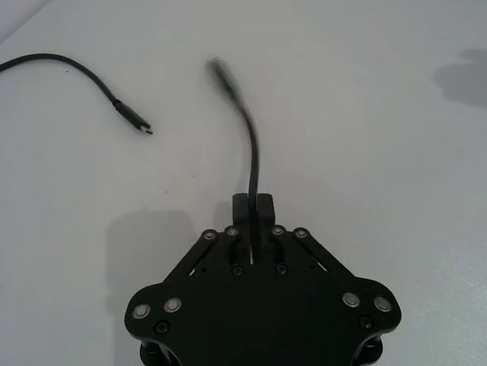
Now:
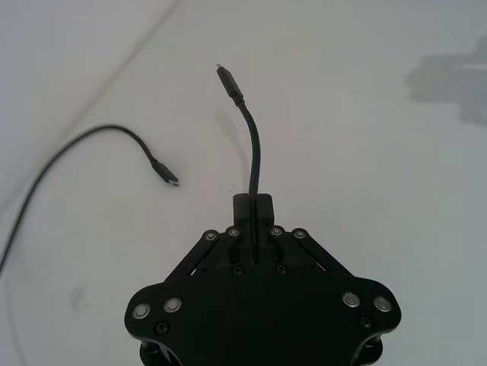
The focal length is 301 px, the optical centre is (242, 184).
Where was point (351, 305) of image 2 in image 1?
on the gripper
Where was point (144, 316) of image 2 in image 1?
on the gripper
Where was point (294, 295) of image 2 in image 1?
on the gripper
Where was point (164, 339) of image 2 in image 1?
on the gripper
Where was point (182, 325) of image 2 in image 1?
on the gripper
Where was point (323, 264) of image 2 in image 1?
on the gripper
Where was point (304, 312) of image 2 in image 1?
on the gripper
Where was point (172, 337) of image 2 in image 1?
on the gripper
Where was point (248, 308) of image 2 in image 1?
on the gripper
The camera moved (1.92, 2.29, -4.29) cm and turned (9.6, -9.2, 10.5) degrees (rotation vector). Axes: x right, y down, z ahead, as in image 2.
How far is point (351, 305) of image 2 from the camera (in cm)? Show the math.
Same point in image 1: it moves with the camera, so can't triangulate
Depth ≈ 9.8 cm
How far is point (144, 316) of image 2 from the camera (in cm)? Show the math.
Same point in image 1: it moves with the camera, so can't triangulate
Depth ≈ 9.7 cm
